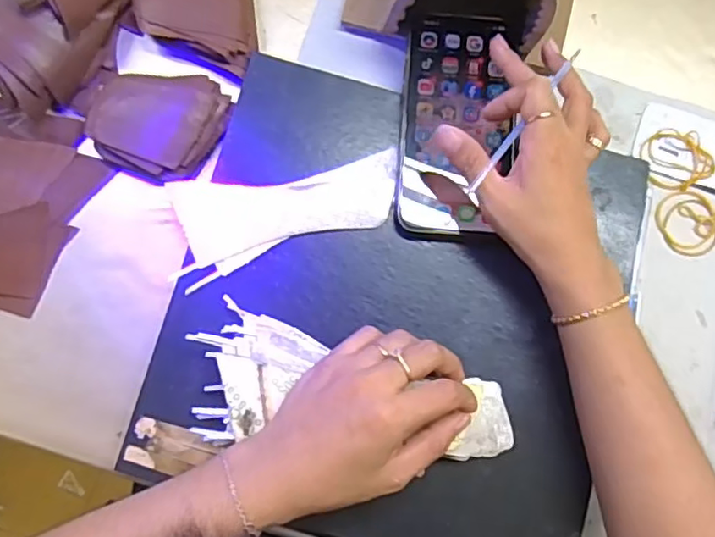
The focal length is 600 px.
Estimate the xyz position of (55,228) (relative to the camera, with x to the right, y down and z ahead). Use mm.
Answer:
(-218, -29, 439)

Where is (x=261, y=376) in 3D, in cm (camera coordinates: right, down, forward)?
(-6.0, 6.7, 37.6)

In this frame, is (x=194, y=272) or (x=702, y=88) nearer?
(x=194, y=272)

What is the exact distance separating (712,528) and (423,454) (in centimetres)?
15.9

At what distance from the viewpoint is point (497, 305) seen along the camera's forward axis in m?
0.416

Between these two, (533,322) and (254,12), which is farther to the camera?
(254,12)

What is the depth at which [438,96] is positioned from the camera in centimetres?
42.6

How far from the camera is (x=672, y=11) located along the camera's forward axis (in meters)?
0.475

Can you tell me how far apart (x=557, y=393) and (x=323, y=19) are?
0.323m

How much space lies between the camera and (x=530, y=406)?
16.01 inches

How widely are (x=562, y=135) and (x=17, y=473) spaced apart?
1.172 m

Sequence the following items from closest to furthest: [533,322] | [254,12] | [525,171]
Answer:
[525,171]
[533,322]
[254,12]

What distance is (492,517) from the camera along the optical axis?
39.8 centimetres

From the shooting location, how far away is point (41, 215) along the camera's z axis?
0.437 m

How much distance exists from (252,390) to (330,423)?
0.238 feet

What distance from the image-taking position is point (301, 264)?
0.420 m

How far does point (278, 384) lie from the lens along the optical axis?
1.227 feet

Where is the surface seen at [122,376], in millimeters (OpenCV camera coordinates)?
(-161, 74, 416)

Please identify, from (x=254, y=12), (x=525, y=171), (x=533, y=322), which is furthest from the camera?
(x=254, y=12)

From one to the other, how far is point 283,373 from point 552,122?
0.224 meters

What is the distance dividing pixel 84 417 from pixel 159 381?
0.193ft

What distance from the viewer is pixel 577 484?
396mm
